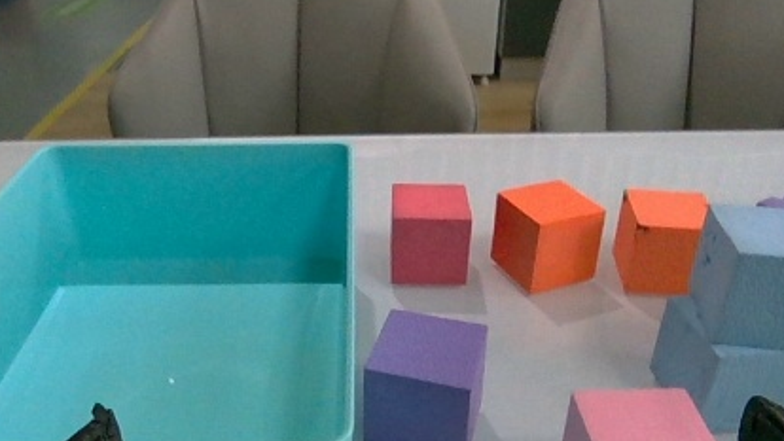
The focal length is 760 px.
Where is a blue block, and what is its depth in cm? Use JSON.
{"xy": [769, 269], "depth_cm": 39.3}
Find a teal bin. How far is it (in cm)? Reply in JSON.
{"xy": [167, 284], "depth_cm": 58.7}
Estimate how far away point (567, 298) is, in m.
0.573
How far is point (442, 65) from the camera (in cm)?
94.5
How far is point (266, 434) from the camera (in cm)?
44.7
